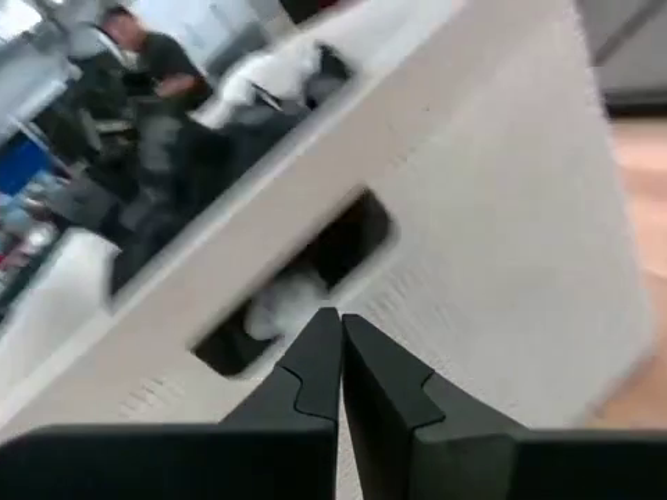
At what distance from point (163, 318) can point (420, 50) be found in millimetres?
115

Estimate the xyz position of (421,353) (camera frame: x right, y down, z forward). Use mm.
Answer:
(35, 41, 182)

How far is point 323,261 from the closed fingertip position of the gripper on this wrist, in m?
0.084

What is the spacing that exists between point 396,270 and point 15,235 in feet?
9.627

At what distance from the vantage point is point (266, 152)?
26.9 centimetres

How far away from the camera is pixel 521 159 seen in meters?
0.171

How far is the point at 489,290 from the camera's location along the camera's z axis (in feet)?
0.608

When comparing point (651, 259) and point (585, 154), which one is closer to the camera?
point (585, 154)

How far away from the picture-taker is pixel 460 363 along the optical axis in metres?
0.192

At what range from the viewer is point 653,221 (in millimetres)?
310

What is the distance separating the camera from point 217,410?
15.7cm

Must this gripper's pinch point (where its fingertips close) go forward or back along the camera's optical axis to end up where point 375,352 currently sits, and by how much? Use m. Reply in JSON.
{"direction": "back", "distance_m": 0.028}

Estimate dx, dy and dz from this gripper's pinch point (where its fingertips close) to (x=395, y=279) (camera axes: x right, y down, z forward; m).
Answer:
(0.020, -0.008, 0.056)

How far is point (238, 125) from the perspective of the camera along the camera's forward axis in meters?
0.311

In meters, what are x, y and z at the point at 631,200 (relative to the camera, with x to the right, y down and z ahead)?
(0.212, -0.035, 0.335)

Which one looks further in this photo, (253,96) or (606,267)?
(253,96)

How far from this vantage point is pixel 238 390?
158 mm

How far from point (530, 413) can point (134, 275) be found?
21.7cm

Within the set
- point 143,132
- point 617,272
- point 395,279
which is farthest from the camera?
point 143,132

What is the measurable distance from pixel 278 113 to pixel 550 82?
0.188 m

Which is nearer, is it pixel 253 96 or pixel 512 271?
pixel 512 271

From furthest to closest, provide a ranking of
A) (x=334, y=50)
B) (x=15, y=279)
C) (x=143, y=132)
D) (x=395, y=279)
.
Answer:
(x=15, y=279) > (x=334, y=50) > (x=143, y=132) > (x=395, y=279)

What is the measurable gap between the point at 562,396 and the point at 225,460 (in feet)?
0.777

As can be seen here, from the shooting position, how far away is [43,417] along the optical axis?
13.2 cm

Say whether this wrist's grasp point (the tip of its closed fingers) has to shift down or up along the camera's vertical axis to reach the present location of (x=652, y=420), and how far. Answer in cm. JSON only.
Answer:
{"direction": "down", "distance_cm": 6.4}

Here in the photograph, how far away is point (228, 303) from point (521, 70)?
127mm

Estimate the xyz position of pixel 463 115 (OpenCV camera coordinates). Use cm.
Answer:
(4.3, -4.5, 15.5)
